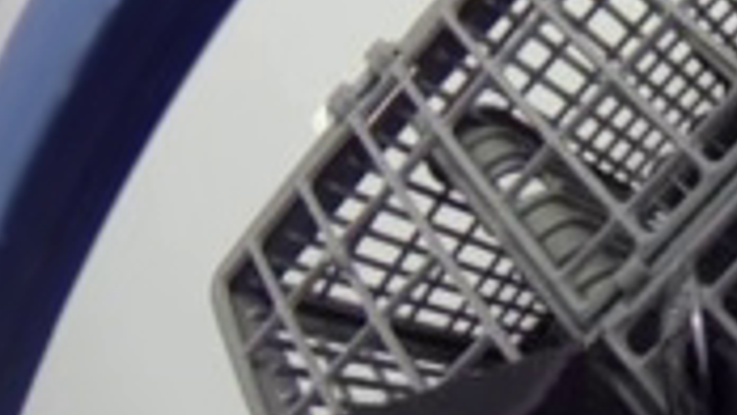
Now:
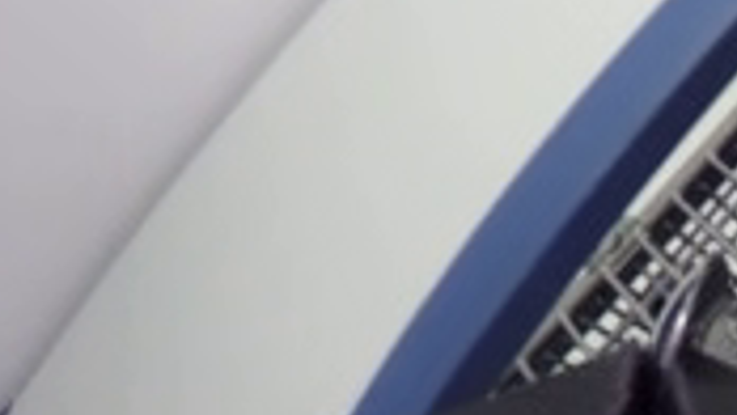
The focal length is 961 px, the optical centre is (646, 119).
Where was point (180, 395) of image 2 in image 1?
hidden
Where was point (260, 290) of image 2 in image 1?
hidden
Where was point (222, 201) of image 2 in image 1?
hidden
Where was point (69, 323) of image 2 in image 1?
out of view
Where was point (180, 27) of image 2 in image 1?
out of view
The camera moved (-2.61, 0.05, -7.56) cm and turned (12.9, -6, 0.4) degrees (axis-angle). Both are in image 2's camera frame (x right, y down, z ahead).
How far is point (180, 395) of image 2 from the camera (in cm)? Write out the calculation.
Match in image 1: hidden, so can't triangulate
Depth ≈ 55.9 cm
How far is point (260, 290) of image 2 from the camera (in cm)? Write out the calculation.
Match in image 1: hidden, so can't triangulate
Depth ≈ 56.7 cm
